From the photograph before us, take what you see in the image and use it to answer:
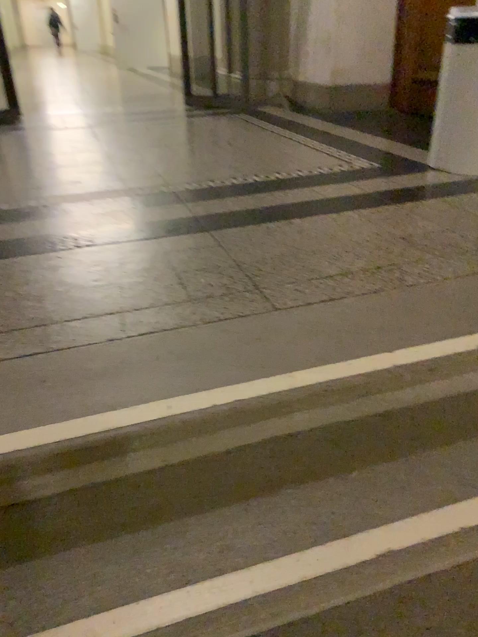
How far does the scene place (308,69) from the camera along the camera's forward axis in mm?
4641

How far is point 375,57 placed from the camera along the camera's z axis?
14.6 feet

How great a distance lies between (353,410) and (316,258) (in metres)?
0.63

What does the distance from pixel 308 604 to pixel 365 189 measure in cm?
190

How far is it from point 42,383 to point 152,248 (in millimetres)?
800

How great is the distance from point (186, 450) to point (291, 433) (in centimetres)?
24

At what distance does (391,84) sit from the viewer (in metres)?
4.50

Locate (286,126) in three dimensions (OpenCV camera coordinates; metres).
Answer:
(0.37, -1.43, 4.08)

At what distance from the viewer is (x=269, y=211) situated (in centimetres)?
220

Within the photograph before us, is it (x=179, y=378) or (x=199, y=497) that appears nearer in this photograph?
(x=199, y=497)

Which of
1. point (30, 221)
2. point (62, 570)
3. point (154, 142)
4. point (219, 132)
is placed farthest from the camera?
point (219, 132)

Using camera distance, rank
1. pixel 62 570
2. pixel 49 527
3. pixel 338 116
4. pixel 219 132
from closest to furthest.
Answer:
pixel 62 570, pixel 49 527, pixel 219 132, pixel 338 116

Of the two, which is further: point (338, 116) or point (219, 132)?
point (338, 116)

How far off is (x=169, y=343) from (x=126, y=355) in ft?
0.35

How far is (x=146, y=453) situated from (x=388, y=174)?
82.2 inches

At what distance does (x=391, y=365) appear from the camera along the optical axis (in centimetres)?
118

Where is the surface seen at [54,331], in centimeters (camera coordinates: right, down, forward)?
(-47, 5, 136)

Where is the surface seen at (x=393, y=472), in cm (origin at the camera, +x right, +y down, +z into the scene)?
(32, 34, 110)

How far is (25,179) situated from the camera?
2.86 m

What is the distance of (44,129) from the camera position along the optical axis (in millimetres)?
4266

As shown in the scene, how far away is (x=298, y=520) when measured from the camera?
1.00 metres

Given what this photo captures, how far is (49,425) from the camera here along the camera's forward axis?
1.02 metres

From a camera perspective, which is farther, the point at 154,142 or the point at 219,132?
the point at 219,132
